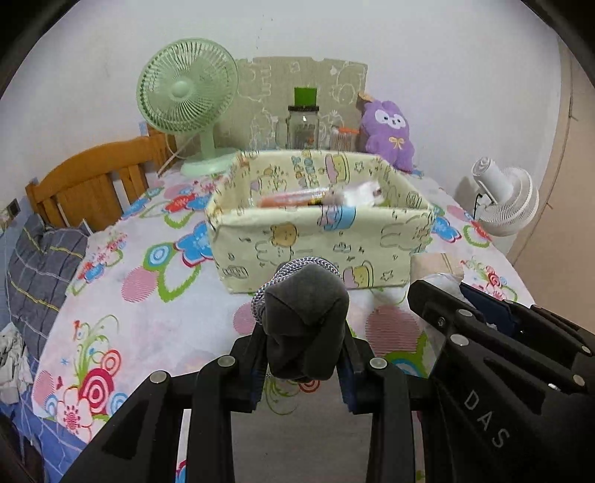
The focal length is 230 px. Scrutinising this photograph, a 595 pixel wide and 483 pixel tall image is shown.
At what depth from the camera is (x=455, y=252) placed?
281 mm

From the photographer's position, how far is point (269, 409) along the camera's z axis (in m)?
0.145

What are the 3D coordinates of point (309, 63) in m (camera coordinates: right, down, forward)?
(0.025, -0.520, 0.439)

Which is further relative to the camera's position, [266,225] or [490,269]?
[490,269]

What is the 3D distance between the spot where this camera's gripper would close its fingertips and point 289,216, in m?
0.071

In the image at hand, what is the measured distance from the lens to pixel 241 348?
8.8cm

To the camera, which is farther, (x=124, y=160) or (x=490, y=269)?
(x=124, y=160)

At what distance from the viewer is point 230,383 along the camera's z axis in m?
0.068

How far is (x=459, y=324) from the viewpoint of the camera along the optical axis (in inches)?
2.81

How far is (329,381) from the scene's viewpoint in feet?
0.532

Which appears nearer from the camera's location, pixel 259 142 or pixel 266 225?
pixel 266 225

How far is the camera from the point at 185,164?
48.3cm

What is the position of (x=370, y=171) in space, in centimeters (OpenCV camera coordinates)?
(9.6, -12.0, 28.6)

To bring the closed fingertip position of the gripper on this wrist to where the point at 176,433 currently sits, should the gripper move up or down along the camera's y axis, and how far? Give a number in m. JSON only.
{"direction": "down", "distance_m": 0.024}

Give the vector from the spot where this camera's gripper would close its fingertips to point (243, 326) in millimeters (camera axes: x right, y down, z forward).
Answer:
(-51, 26, 67)

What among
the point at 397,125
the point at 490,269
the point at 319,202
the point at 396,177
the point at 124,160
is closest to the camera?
the point at 319,202

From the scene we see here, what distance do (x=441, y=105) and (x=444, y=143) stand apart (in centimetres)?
13.9

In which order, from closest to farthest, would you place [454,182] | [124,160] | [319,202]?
[319,202]
[124,160]
[454,182]

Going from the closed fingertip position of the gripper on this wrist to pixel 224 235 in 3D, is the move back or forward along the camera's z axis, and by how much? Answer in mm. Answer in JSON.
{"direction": "forward", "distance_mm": 33}

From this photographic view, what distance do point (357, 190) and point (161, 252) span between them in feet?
0.841

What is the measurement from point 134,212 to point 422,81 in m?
0.825

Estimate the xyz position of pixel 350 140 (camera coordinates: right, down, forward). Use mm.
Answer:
(131, -309, 525)

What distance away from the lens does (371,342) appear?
18.7cm

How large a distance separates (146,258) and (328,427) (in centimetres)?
28.8

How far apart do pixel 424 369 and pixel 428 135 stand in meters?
0.722

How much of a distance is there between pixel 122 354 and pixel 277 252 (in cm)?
18.7

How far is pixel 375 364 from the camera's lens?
0.072 meters
